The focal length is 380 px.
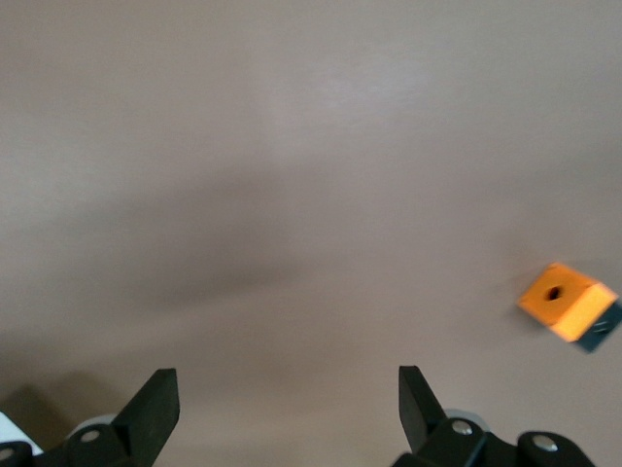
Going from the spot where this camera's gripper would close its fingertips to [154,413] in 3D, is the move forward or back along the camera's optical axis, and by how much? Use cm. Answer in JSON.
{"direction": "back", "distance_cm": 3.7}

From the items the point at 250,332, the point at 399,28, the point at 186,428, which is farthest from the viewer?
the point at 186,428

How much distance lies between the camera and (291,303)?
1.623 ft

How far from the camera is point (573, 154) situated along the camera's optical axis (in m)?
0.460

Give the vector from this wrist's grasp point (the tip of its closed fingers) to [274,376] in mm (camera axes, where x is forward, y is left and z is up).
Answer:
(359, 43, -136)

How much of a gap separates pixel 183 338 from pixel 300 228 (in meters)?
0.218

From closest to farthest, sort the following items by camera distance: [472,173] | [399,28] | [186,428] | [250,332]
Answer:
[399,28], [472,173], [250,332], [186,428]

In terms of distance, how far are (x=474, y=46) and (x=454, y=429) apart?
0.441m

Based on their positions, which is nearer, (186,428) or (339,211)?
(339,211)

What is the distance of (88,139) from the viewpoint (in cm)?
43.0

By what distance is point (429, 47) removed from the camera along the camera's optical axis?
1.381ft

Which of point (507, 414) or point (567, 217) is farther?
point (507, 414)

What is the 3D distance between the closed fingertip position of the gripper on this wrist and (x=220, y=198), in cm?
32.6

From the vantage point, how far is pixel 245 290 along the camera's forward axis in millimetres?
487

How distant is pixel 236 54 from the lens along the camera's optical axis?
1.360 ft

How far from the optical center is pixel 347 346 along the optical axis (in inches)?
20.31

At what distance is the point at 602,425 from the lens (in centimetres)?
57.3

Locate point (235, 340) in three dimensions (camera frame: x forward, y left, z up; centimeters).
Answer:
(50.5, 10.4, -14.1)

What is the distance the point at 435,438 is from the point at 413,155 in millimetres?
392

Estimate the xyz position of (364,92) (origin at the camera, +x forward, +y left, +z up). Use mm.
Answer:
(431, -59, 163)

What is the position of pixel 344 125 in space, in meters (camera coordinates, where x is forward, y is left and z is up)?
(0.439, -0.036, 0.127)

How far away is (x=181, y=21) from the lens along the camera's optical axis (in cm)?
40.3

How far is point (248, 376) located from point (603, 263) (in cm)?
50.6

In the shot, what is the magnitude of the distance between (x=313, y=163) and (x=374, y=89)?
0.109m

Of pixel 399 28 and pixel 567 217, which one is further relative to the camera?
pixel 567 217

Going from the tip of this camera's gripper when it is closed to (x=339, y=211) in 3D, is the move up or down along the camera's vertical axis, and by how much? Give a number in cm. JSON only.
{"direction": "up", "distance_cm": 8.9}

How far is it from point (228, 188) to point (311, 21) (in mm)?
208
